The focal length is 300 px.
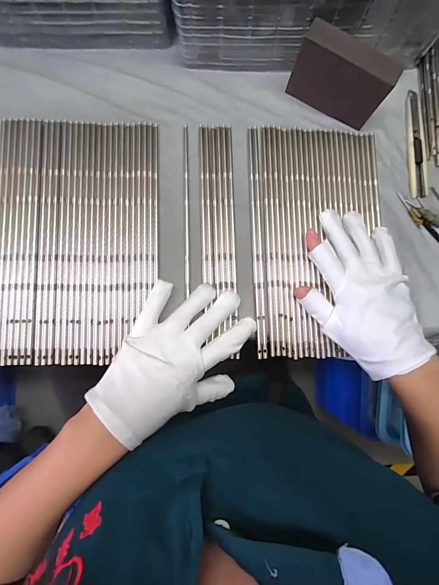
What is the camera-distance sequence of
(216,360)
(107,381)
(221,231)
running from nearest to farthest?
(107,381)
(216,360)
(221,231)

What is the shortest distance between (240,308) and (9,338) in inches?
9.11

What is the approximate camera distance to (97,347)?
0.306 meters

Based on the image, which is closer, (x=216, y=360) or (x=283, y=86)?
(x=216, y=360)

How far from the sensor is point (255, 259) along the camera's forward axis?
1.076ft

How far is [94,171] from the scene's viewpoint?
0.326 m

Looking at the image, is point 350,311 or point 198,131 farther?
point 198,131

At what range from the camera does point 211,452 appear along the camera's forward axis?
234 mm

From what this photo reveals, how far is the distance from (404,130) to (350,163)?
7.8 centimetres

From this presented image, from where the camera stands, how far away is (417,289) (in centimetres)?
33.4

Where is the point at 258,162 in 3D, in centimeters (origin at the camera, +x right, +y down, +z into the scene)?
(4.4, -14.4, 33.9)

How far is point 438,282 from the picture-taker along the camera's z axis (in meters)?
0.337

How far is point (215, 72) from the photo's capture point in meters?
0.349

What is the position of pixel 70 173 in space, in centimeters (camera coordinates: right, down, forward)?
(-15.8, -12.7, 32.4)

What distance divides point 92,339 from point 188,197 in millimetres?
179

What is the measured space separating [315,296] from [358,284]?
0.041 m

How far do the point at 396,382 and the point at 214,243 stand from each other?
0.739ft

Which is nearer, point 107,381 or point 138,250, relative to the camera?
point 107,381

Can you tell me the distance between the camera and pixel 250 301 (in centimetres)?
32.4

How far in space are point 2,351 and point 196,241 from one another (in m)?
0.220

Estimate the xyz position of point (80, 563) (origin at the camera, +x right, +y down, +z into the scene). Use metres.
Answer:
(-0.085, 0.166, 0.186)

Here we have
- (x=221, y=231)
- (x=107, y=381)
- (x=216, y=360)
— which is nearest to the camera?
(x=107, y=381)

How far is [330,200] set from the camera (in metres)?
0.338
